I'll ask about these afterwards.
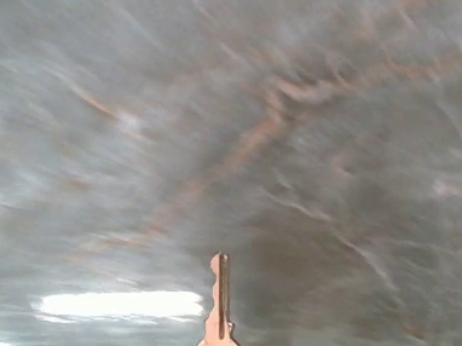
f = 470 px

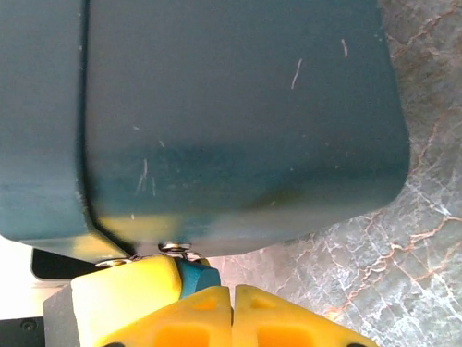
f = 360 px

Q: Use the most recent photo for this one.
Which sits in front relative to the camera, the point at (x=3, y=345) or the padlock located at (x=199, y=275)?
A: The padlock located at (x=199, y=275) is nearer the lens.
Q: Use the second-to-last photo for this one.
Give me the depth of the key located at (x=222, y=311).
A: I'd estimate 10.9 cm.
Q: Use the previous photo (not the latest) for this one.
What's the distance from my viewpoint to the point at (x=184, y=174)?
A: I'd say 10.7 cm.
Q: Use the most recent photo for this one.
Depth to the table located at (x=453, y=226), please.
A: I'd say 11.0 cm.
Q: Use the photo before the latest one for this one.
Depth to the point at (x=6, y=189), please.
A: 11.6 cm from the camera.
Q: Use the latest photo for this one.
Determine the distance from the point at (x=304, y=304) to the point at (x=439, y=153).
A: I get 11.2 cm.
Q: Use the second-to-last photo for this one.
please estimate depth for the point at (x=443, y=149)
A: About 9.7 cm.
